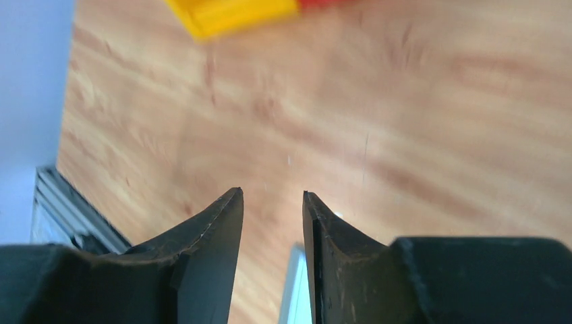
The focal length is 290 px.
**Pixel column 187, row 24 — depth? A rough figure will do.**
28 centimeters

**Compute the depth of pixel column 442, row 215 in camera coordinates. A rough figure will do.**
22 centimeters

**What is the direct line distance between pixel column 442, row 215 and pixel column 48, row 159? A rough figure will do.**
70 centimeters

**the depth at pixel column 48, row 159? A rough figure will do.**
58 centimeters

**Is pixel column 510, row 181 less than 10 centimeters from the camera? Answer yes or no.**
no

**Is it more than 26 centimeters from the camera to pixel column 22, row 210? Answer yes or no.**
yes

